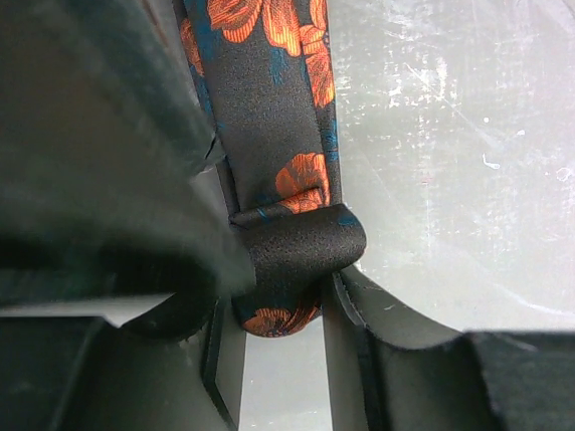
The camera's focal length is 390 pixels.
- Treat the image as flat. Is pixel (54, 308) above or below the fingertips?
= below
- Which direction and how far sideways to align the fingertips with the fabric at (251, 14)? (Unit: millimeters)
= left by 10
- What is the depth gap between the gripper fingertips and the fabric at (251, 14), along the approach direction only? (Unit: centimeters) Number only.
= 3.5
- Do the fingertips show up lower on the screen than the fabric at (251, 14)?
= yes
